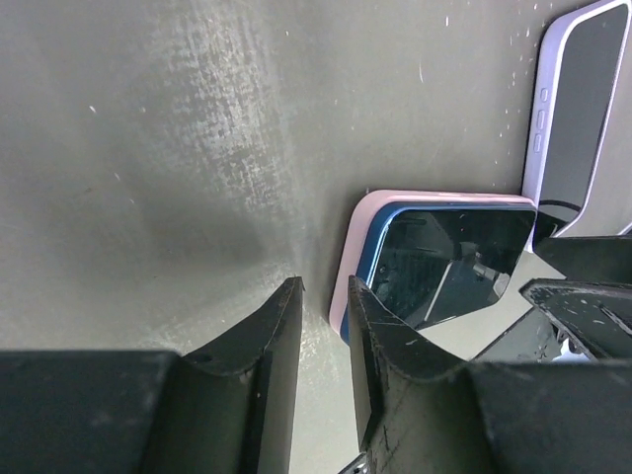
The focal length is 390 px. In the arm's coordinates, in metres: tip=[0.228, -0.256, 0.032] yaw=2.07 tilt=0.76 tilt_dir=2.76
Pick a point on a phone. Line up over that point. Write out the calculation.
Phone: pixel (422, 249)
Where the gripper would land: (296, 267)
Offset right in the image ≈ 0.056 m
Offset up in the image ≈ 0.000 m
Image right, in the arm's axes = (cos(yaw), sin(yaw)) = (cos(2.07), sin(2.07)) = (-0.479, 0.878)
Image up, in the arm's axes = (-sin(yaw), cos(yaw)) = (-0.878, -0.479)
Move = offset right × image right + offset up × image up = 0.056 × (-0.479, 0.878) + 0.000 × (-0.878, -0.479) = (-0.027, 0.049) m
New position = tip + move = (0.228, -0.256) + (-0.027, 0.049) = (0.201, -0.207) m
Distance to move = √((-0.027)² + 0.049²) = 0.056 m
Already lined up (within 0.02 m)? 0.056 ≥ 0.02, so no
